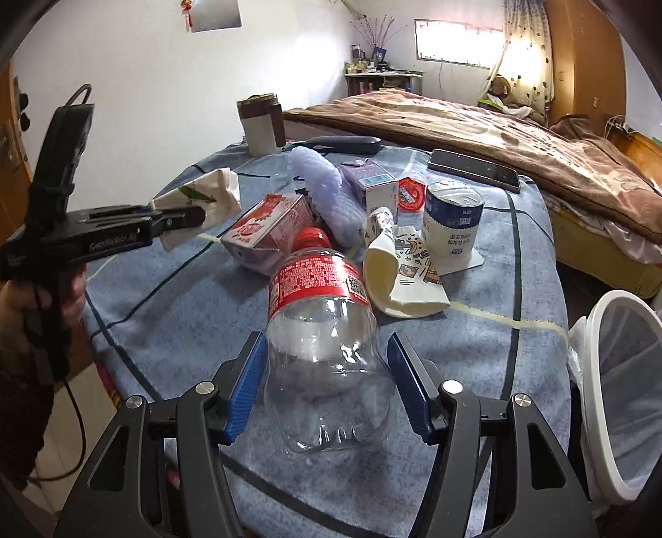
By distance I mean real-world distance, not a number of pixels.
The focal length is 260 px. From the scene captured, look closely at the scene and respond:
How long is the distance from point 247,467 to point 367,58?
3155 mm

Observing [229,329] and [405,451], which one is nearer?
[405,451]

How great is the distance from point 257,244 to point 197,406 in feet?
0.487

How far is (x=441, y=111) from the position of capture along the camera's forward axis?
3.333 feet

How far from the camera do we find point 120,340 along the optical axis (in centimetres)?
17.4

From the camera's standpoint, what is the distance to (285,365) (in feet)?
0.332

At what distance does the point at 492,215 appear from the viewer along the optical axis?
242 millimetres

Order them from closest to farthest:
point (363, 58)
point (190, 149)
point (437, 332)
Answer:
point (437, 332), point (190, 149), point (363, 58)

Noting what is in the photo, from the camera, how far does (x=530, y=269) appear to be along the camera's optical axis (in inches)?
7.03

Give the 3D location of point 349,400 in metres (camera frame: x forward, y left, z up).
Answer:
(0.093, -0.010, -0.050)

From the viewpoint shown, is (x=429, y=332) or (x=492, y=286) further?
(x=492, y=286)

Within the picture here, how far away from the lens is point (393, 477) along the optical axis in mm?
96

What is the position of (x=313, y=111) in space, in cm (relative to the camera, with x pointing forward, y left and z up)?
(82.4, 3.9, 61.7)

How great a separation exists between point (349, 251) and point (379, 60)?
2944 mm

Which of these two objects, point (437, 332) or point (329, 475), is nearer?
point (329, 475)

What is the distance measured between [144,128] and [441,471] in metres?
1.493

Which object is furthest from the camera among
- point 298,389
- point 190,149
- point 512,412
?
point 190,149

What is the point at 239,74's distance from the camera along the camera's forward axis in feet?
3.889

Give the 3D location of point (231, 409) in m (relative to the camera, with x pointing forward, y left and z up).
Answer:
(0.070, 0.030, -0.043)

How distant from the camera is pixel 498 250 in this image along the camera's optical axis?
20.4 cm

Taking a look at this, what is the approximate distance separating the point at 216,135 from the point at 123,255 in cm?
133.3

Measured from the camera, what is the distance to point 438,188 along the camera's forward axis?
18.1cm

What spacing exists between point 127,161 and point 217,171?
1.213m
